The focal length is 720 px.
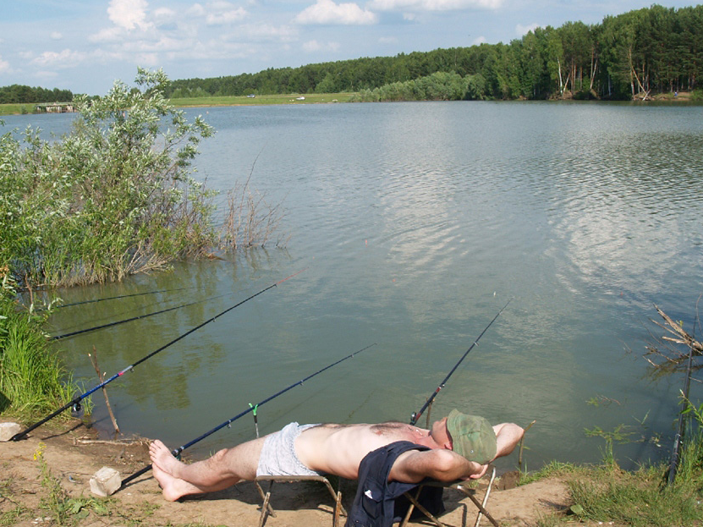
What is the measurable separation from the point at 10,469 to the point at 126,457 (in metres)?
1.14

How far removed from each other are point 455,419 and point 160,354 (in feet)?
20.3

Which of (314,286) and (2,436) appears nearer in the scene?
(2,436)

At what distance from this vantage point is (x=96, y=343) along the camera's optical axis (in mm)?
10030

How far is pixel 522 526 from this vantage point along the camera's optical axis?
4694 millimetres

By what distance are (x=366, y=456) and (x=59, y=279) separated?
9404mm

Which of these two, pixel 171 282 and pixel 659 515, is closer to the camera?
pixel 659 515

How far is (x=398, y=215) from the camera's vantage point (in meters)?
17.6

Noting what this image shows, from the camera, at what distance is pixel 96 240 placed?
12.5 m

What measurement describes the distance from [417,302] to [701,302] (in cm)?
424

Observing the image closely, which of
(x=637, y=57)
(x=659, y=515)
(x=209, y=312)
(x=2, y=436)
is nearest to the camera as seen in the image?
(x=659, y=515)

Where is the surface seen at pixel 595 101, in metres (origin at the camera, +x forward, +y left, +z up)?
(70.42, -23.95, 15.83)

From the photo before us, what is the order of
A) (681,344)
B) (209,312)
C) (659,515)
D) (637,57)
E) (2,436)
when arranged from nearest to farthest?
1. (659,515)
2. (2,436)
3. (681,344)
4. (209,312)
5. (637,57)

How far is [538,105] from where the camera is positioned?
223 ft

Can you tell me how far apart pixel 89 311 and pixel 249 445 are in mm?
7127

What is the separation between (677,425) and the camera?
7.36 meters

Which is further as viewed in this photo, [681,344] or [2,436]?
[681,344]

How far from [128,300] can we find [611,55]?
69.4 metres

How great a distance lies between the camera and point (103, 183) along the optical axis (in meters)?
13.0

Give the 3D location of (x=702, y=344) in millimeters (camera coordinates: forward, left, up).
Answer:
(8814, -4299, -995)

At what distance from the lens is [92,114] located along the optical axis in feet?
43.2

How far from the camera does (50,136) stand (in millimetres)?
14602

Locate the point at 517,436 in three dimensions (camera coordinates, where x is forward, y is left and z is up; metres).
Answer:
(4.75, -1.09, -1.14)
